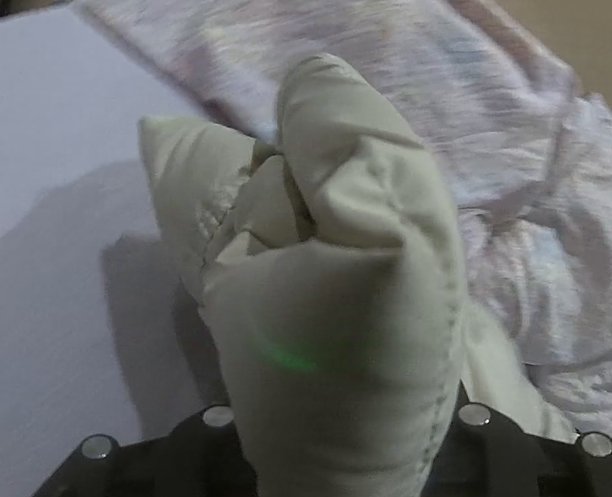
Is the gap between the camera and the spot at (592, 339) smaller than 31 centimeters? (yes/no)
no

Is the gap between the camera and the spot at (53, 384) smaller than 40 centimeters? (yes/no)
yes

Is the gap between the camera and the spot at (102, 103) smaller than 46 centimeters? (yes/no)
yes

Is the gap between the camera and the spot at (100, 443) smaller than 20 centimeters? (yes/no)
yes

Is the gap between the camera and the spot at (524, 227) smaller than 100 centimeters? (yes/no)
yes

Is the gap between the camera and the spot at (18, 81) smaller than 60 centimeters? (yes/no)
yes

